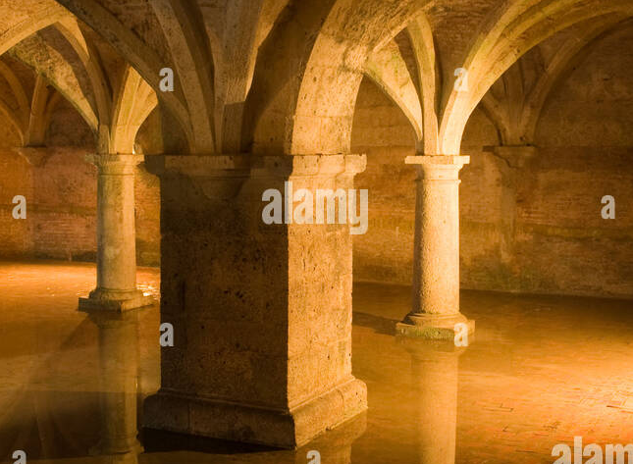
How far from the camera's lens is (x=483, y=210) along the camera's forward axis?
1670cm

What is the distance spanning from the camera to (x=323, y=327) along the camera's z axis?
314 inches

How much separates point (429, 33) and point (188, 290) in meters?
4.93

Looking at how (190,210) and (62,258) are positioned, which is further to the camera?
(62,258)

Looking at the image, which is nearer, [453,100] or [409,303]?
[453,100]

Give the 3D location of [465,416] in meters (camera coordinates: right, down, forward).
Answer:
(1.26, 1.56, 8.25)

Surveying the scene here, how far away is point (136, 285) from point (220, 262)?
7.29m

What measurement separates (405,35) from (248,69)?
421 centimetres

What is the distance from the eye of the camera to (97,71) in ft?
42.5

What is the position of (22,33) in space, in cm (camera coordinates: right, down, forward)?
(-312, -210, 1041)

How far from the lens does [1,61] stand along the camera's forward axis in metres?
18.2

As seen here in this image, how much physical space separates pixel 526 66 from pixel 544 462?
9.43 metres

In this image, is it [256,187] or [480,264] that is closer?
[256,187]

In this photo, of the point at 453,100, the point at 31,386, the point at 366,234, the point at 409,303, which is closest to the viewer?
the point at 31,386

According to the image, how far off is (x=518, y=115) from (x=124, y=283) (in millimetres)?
6762

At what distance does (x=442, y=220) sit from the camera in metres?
11.8

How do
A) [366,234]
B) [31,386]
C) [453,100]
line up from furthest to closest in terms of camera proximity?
[366,234]
[453,100]
[31,386]

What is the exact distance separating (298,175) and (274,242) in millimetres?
561

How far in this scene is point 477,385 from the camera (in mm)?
9424

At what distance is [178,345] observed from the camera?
7.82 m

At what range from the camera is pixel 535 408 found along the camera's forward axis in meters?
8.53

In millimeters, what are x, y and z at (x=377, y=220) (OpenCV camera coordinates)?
(1078, -206, 17355)

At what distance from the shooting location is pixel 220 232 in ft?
25.2
